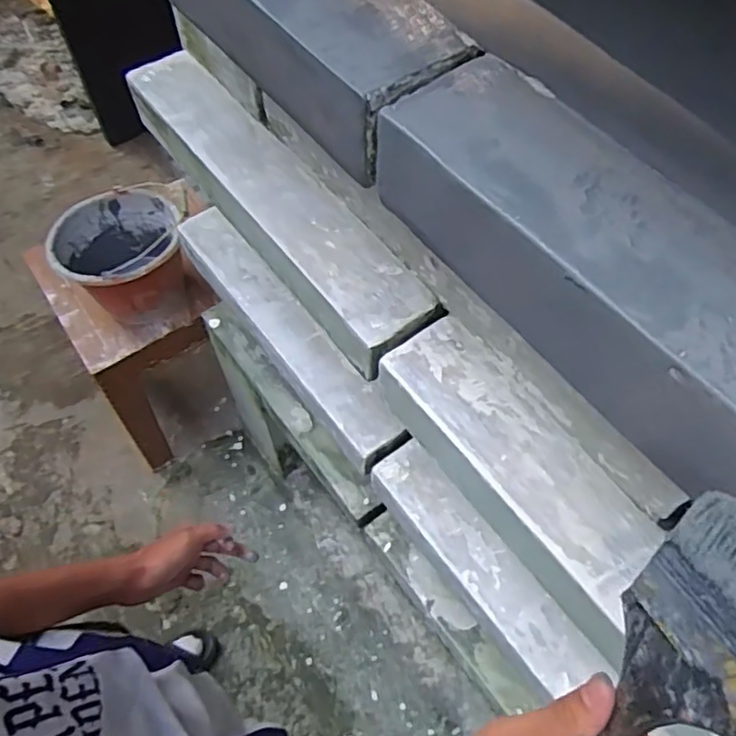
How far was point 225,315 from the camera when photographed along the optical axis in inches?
49.91

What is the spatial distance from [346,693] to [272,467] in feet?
1.867

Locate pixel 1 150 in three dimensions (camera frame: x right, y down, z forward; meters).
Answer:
(-1.335, -0.792, 2.306)

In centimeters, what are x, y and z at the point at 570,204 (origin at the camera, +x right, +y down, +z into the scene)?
(10.5, -8.4, 32.8)

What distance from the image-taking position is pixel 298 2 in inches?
16.39

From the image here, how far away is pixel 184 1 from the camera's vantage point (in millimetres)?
512

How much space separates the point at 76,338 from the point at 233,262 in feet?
1.914

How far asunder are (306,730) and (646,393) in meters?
1.372

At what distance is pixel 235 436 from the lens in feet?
5.716

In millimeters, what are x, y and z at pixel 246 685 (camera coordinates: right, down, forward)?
(-279, 729, 1454)

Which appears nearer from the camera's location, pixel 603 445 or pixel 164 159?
pixel 603 445

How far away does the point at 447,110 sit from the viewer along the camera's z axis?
368 millimetres

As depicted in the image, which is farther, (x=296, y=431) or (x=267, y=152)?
(x=296, y=431)

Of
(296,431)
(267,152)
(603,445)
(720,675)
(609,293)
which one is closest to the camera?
(720,675)

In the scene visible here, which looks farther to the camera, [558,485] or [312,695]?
[312,695]

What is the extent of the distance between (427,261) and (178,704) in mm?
450

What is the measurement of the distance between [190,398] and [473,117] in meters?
1.568

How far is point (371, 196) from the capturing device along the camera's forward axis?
2.131ft

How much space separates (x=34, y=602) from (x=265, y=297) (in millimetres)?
532

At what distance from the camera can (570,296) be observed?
0.316m

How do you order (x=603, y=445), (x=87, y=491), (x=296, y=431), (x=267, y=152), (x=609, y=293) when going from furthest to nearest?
(x=87, y=491)
(x=296, y=431)
(x=267, y=152)
(x=603, y=445)
(x=609, y=293)

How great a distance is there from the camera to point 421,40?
0.398 m

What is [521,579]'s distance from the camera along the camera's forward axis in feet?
2.536
